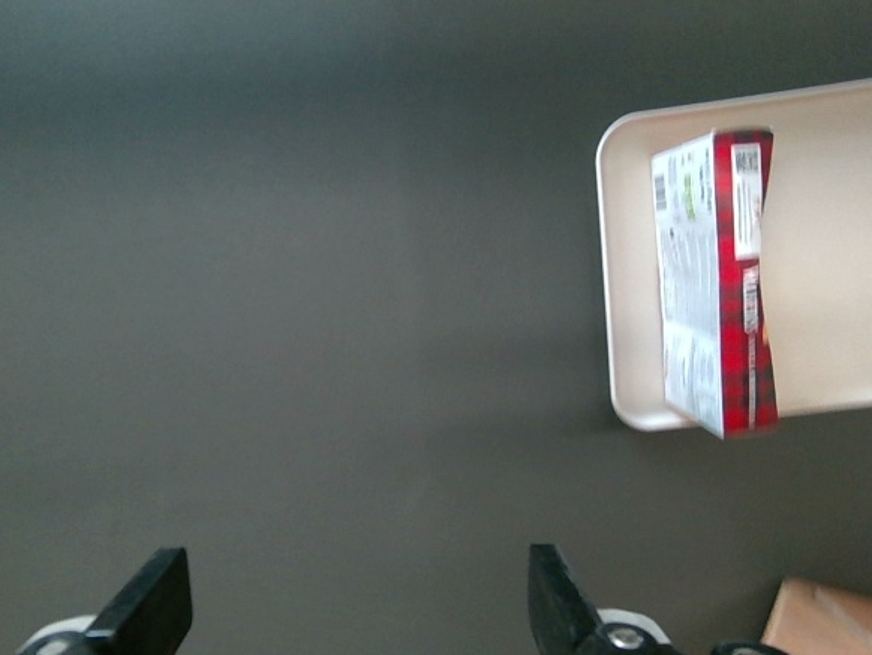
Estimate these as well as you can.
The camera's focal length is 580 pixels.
[request] fingertips to the red cookie box at x=719, y=282, forward component along the tool axis only? No need to be exact. Use a full sentence.
[reply] In the gripper's forward direction, the gap from the tips to the red cookie box at x=719, y=282 measures 246 mm.
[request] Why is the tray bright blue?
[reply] The tray isn't blue; it is a pale cream colour.
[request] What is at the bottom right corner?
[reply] It is a partly visible light brown object that looks like cardboard, next to part of the gripper.
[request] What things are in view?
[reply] A red and white box in a cream tray, part of a light brown object, and two dark gripper fingers are visible over a dark grey surface.
[request] How far must you still advance to be level with the tray at x=625, y=266? No need to be exact. Use a full sentence.
[reply] Measured along the approach axis, the fingertips are short of the tray at x=625, y=266 by 352 mm.
